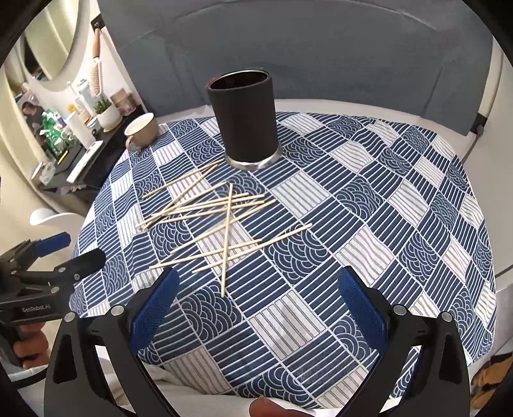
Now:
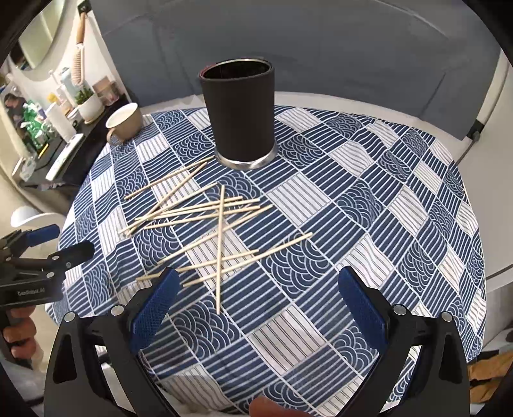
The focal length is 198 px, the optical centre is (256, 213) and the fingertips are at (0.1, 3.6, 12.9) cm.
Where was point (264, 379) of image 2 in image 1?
[265, 363]
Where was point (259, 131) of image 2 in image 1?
[262, 134]
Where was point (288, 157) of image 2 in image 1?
[291, 157]
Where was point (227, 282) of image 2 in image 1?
[232, 268]
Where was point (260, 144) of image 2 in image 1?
[263, 146]
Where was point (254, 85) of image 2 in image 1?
[254, 93]
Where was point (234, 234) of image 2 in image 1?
[240, 225]
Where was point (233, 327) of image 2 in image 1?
[236, 311]
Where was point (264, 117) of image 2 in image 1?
[266, 121]
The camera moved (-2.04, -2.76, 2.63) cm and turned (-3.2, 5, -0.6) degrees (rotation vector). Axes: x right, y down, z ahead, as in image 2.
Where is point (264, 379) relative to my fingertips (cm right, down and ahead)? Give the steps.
In image 1: (265, 363)
Lens distortion: too large to triangulate
Depth by eye ≈ 18.2 cm
Right of the camera ≈ 1.1 cm
Down from the camera ≈ 20.6 cm
From the fingertips = (right, down, depth) - fingertips = (1.1, 20.6, 18.2) - (0.1, 3.6, 12.9) = (1.0, 17.0, 5.3) cm
Between the fingers? no
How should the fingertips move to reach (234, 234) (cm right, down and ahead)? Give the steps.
In image 1: (240, 225)
Lens distortion: small
Corrected for the turn = (240, 225) rotated by (3.2, -5, 0.6) degrees = (222, 214)
Shift in y = 214 - 234 = -20 px
Pixels from centre = 214 - 213 = 1 px
Depth = (focal length · move down - pixels from centre · move ahead) / shift = (198 · (-2.76) - 1 · 2.63) / (-20) = (-546.48 - 2.63) / (-20) = -549.11 / (-20) = 27.5 cm
Right of the camera = (x - centre x) · depth / focal length = (234 - 256) · 27.5 / 198 = -3.1 cm
Down from the camera = (y - centre y) · depth / focal length = (234 - 213) · 27.5 / 198 = 2.9 cm
From the fingertips = (right, down, depth) - fingertips = (-3.1, 2.9, 27.5) - (0.1, 3.6, 12.9) = (-3.2, -0.7, 14.6) cm
Between the fingers? no
